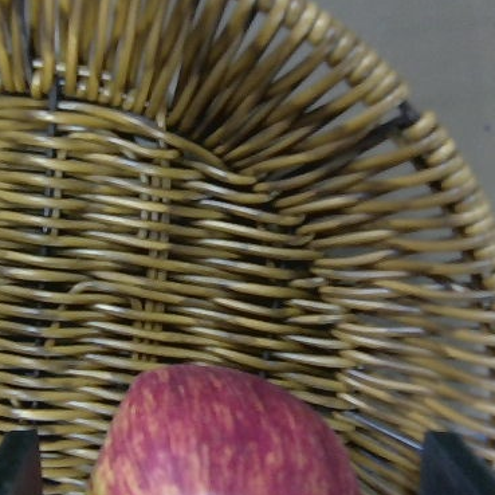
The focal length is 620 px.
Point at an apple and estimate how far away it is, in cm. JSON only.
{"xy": [220, 471], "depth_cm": 12.3}
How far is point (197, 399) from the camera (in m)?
0.134
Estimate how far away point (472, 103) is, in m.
0.172
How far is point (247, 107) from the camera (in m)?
0.155
